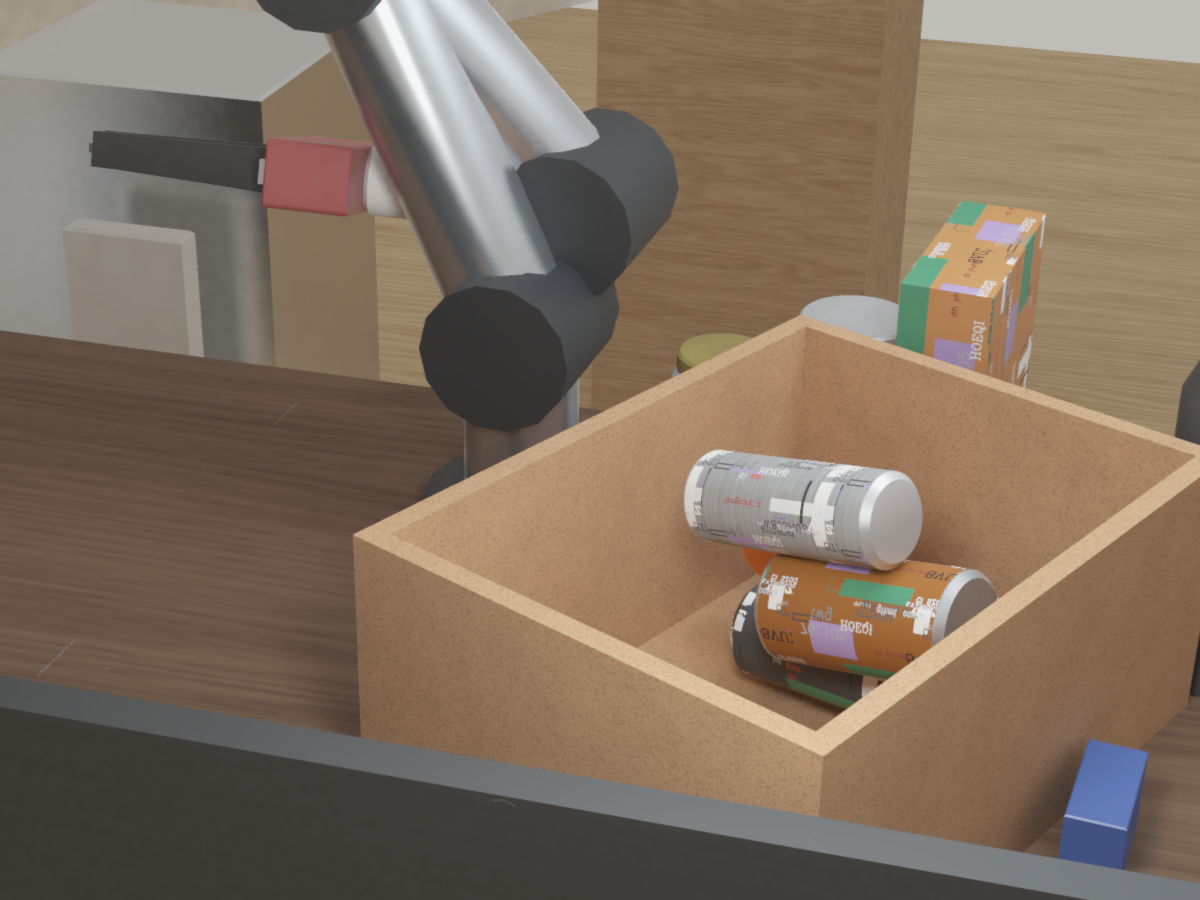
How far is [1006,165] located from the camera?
188.72 inches

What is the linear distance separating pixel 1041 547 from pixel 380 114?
0.489 metres

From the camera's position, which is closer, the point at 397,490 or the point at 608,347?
the point at 397,490

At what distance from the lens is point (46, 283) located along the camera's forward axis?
2569 mm

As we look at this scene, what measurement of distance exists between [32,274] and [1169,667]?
5.581 ft

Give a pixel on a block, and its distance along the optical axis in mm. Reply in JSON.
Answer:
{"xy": [1104, 806], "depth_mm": 1117}

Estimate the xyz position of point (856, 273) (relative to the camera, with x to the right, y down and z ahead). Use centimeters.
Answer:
(39.1, -26.9, 325.3)

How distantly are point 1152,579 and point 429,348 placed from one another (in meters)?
0.476

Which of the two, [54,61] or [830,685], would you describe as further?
[54,61]

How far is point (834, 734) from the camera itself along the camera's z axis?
958 mm

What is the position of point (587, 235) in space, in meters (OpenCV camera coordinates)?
(-0.008, -0.139, 1.380)

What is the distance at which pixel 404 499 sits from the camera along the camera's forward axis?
151.2 centimetres

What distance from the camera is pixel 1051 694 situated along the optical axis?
1.122 meters

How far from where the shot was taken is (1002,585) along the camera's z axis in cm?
133.7

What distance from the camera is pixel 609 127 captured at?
142.1 centimetres

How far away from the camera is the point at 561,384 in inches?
53.19

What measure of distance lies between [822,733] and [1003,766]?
184mm

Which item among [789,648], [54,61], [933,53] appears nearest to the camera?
[789,648]
